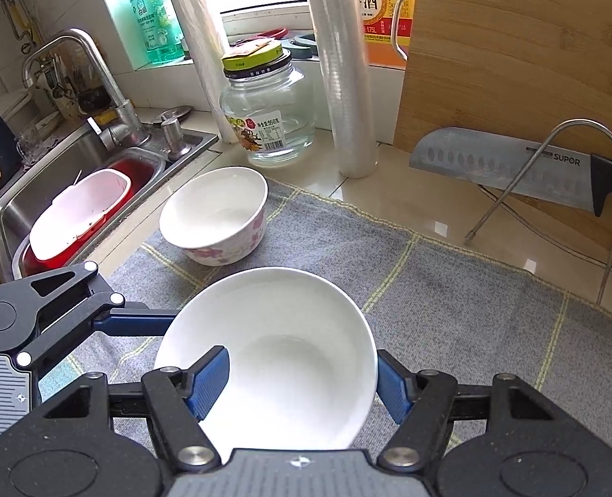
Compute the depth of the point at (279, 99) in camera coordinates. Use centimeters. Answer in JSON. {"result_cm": 37.5}
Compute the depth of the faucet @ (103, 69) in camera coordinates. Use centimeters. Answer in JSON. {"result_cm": 49.1}
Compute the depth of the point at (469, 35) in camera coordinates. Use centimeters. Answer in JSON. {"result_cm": 23.1}
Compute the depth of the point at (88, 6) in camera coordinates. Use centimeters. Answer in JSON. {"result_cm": 56.1}
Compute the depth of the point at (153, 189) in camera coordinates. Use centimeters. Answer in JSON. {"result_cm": 46.5}
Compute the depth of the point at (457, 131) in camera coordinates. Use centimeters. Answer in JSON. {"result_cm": 26.9}
